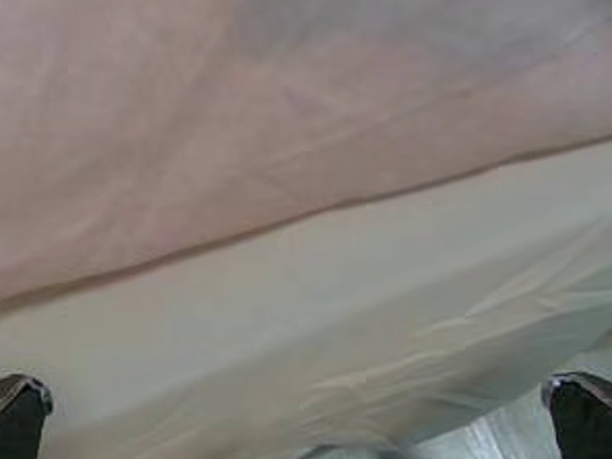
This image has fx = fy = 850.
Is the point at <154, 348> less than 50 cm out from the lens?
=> yes
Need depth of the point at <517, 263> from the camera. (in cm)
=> 25.8
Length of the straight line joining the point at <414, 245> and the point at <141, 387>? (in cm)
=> 9.2
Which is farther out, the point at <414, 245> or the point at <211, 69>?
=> point at <414, 245>
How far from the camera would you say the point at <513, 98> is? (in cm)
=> 22.6
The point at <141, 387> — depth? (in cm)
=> 24.5
